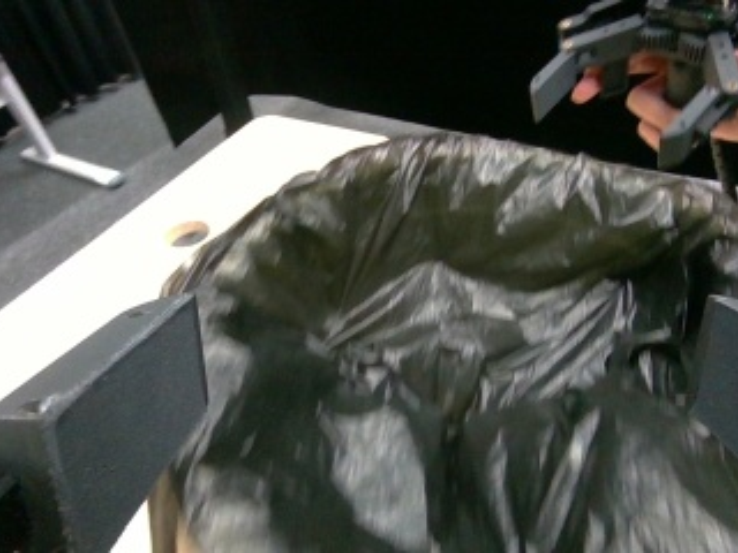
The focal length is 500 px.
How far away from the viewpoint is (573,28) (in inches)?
12.59

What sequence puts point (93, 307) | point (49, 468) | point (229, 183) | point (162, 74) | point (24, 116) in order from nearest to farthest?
point (49, 468), point (93, 307), point (229, 183), point (162, 74), point (24, 116)

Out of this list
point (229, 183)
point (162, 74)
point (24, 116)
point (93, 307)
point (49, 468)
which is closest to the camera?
point (49, 468)

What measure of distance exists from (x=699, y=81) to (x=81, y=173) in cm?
200.3

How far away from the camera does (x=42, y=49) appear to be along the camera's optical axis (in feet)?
7.013

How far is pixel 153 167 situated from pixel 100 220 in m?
0.320

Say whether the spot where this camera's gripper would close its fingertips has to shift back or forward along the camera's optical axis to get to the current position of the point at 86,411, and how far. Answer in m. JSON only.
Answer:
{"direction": "back", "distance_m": 0.049}

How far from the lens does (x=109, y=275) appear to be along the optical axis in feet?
1.644

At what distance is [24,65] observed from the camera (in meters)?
2.106

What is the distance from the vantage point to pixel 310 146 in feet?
2.122

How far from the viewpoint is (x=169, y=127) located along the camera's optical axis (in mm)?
1625

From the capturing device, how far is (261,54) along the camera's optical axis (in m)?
1.622

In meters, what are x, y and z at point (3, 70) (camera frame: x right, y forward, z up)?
(-1.220, 1.750, 0.692)

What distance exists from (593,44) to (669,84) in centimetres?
6.0

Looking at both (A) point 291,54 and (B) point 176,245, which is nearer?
(B) point 176,245

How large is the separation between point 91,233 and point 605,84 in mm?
1683

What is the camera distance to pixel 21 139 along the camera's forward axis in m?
2.154

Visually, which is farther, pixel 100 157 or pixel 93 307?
pixel 100 157

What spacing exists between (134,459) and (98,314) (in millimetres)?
442

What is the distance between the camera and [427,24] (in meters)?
1.274

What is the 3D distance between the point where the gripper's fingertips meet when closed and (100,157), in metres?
2.203

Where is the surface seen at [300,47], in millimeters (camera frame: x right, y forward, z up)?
(-204, 1533, 697)

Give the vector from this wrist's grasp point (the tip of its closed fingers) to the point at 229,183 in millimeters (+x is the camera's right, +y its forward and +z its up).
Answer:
(-180, 487, 117)

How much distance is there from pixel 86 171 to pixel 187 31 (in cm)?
67.9

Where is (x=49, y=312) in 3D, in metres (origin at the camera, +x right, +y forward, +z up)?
(-0.289, 0.472, -0.033)

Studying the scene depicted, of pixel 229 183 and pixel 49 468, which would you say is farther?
pixel 229 183
